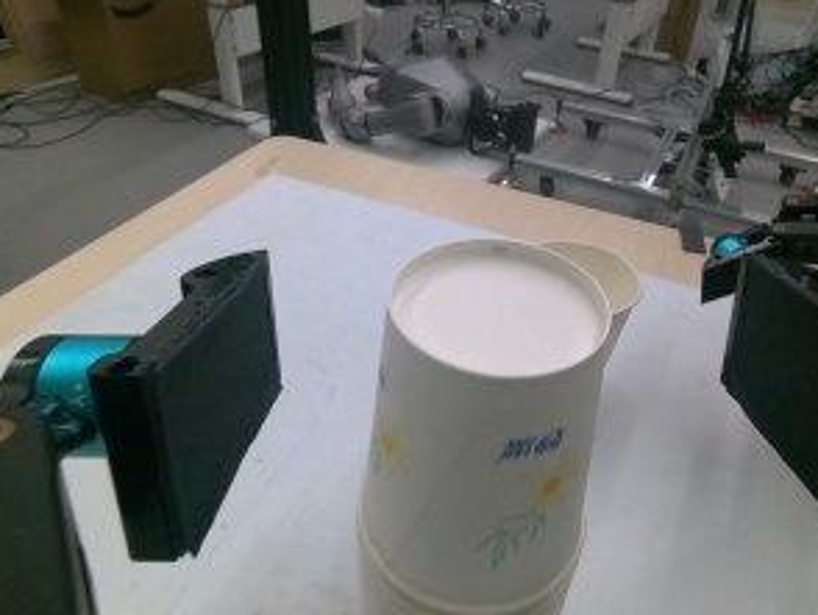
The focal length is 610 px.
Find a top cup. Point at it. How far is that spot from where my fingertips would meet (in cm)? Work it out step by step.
Where the fingertips would meet: pixel (499, 320), depth ≈ 11.4 cm
Top cup: pixel (485, 407), depth ≈ 13.3 cm
Ahead = object depth - fingertip depth = 13.3 - 11.4 = 1.9 cm
Right of the fingertips ≈ -0.1 cm
Down from the fingertips ≈ 2.0 cm
Straight-line distance = √(ahead² + right² + down²) = √(1.9² + (-0.1)² + 2.0²) = 2.8 cm
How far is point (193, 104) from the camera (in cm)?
220.2
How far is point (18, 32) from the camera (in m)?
2.218
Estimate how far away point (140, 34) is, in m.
2.179
